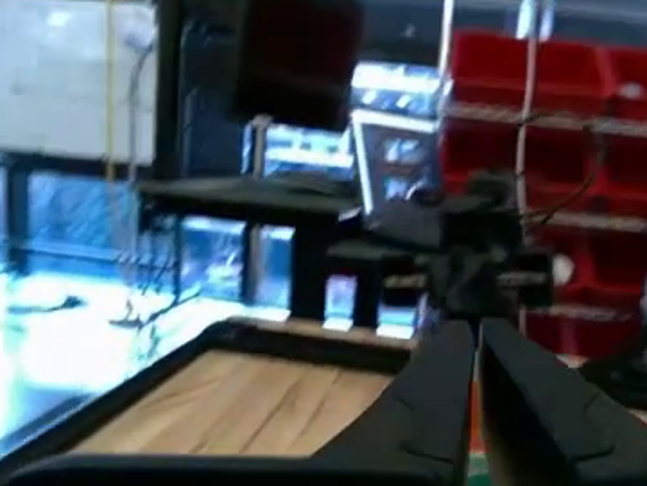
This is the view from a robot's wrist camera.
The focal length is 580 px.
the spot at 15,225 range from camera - 3.76 meters
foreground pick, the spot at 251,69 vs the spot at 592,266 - the spot at 251,69
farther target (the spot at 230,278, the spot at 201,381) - the spot at 230,278
